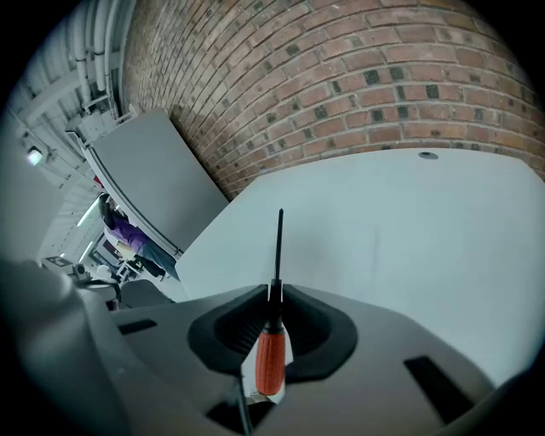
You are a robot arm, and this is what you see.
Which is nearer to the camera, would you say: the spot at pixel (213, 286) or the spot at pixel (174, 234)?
The spot at pixel (213, 286).
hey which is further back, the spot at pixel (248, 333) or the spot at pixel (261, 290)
The spot at pixel (261, 290).
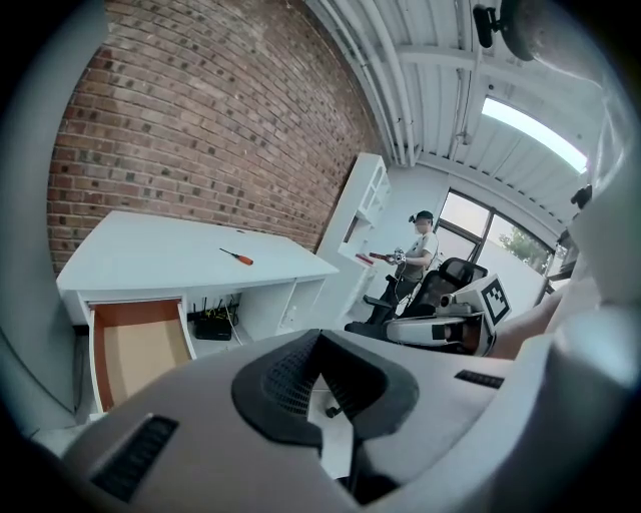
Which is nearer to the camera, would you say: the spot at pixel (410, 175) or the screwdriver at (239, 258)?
The screwdriver at (239, 258).
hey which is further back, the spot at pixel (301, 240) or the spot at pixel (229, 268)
The spot at pixel (301, 240).
